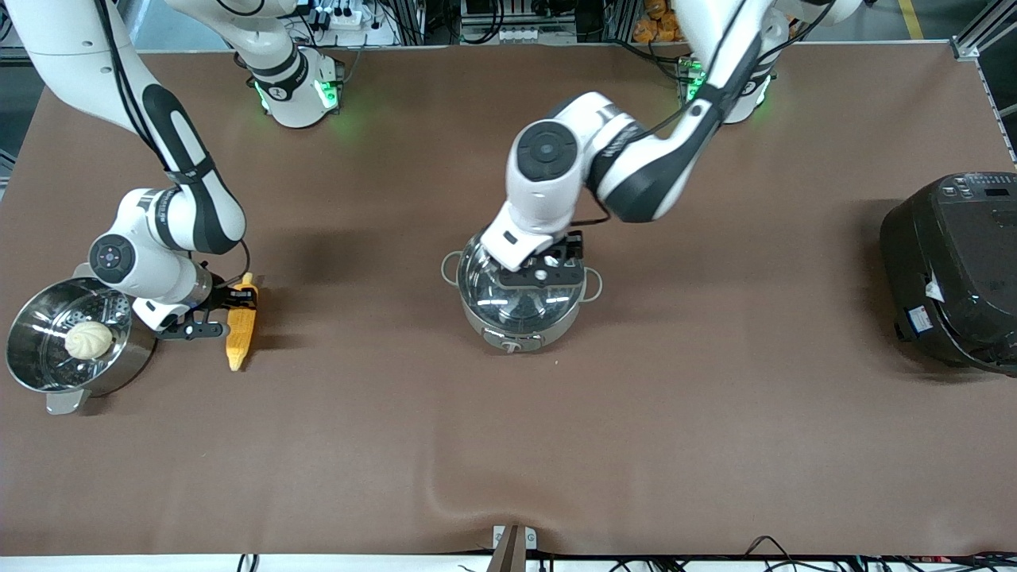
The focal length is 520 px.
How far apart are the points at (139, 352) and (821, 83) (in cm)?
166.7
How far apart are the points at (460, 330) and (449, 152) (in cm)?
43.6
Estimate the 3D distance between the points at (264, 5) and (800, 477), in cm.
132.1
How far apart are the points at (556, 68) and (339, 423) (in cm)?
97.1
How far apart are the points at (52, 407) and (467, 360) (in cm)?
78.2
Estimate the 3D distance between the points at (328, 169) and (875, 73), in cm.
136.5
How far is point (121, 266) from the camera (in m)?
0.731
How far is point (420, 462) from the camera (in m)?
1.006
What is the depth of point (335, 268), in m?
1.150
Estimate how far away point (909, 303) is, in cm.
103.4
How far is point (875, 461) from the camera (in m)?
0.989
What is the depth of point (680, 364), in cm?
105.4
